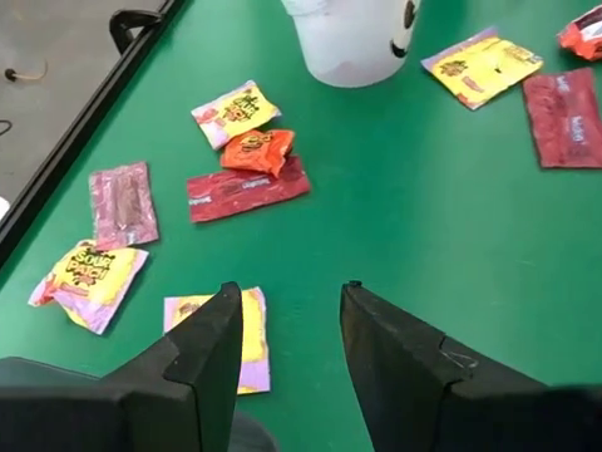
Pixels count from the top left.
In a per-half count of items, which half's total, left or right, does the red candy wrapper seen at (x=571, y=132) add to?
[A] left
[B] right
[B]
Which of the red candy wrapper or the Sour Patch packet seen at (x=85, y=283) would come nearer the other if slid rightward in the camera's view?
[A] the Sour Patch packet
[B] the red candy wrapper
[A]
